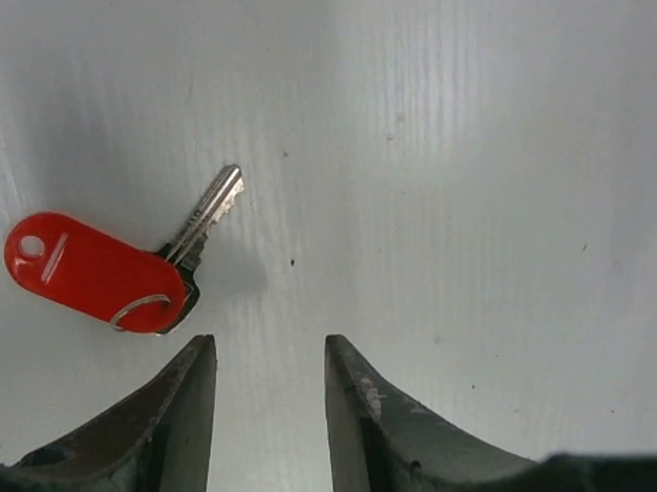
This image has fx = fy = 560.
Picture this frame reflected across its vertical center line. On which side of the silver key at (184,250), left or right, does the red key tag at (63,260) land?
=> Right.
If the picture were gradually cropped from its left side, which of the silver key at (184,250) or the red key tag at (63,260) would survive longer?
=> The silver key.
